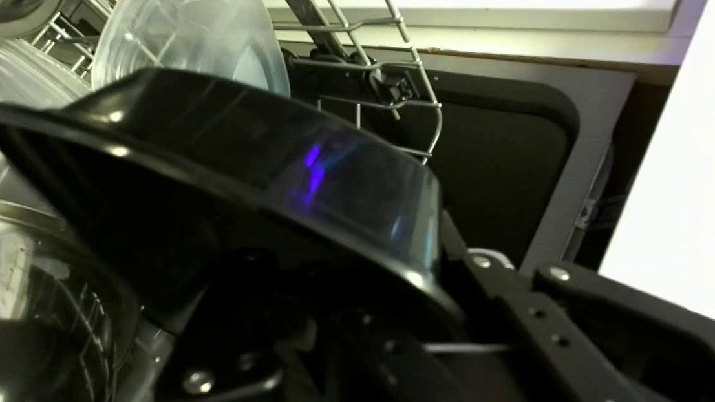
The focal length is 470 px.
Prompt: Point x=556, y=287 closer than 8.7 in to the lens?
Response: yes

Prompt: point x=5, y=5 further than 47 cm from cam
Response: no

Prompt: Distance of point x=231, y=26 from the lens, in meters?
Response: 0.311 m

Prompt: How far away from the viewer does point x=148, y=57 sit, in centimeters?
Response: 28.6 cm

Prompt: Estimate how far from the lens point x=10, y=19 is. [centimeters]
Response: 23.9 cm

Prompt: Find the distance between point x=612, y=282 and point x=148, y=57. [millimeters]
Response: 275 mm

